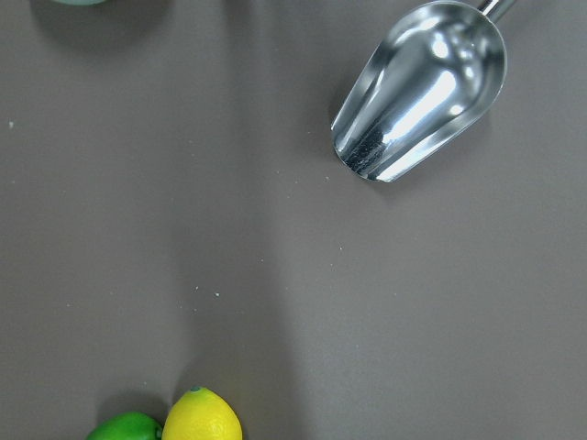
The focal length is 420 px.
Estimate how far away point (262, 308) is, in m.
0.38
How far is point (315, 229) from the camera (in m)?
0.38
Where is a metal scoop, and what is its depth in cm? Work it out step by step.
Position in the image: (433, 77)
Opposite edges: (379, 45), (478, 118)
Span in the image = sqrt((478 - 379)**2 + (118 - 45)**2) = 123 px
Actual span ~ 9.8 cm
Distance = focal length * actual span / span in the image = 420 * 9.8 / 123 = 33.5 cm
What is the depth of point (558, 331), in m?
0.36
